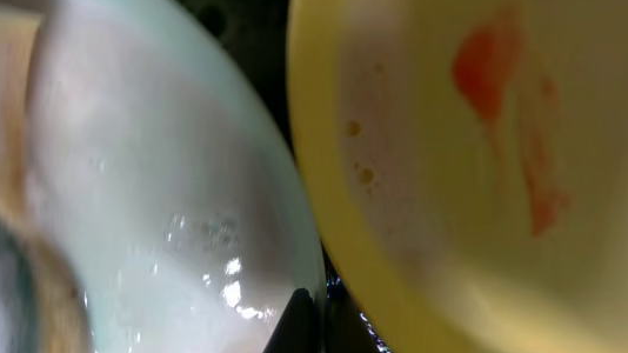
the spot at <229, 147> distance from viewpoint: 95 mm
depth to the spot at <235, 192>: 97 mm
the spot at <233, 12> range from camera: 96 mm
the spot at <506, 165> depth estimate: 93 mm
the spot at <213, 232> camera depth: 100 mm
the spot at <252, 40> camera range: 96 mm
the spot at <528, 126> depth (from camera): 93 mm
